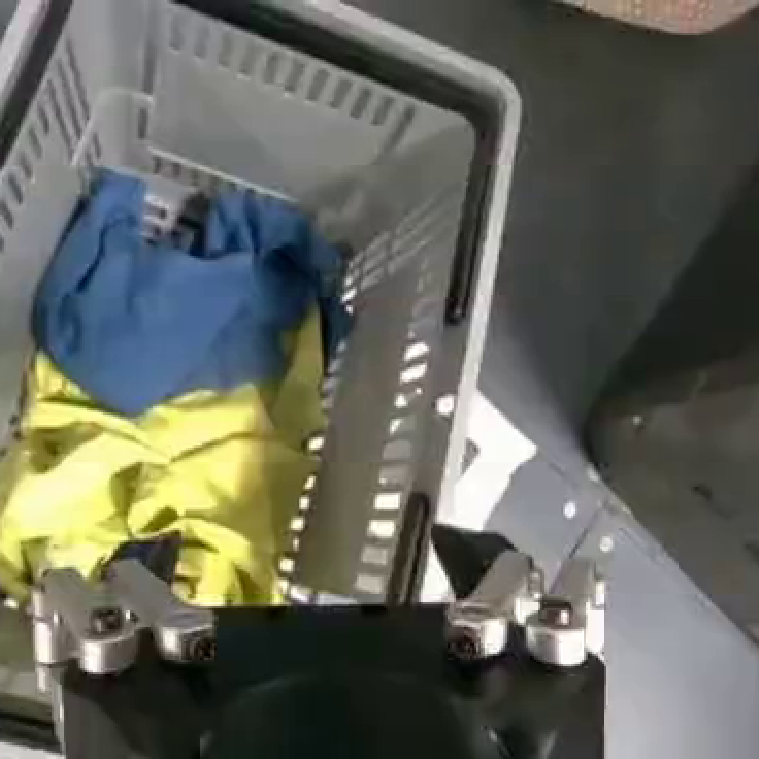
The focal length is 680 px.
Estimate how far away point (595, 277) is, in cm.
69.5
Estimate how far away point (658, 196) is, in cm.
74.0
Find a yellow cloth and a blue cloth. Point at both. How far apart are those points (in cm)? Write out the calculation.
Yellow cloth: at (192, 471), depth ≈ 47.9 cm
Blue cloth: at (166, 314), depth ≈ 47.0 cm
Offset across the image ≈ 11.0 cm
Depth offset = 47.9 − 47.0 = 0.9 cm
Straight-line distance = √(offset across the image² + depth offset²) = √(11.0² + 0.9²) = 11.0 cm
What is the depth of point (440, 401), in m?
0.379
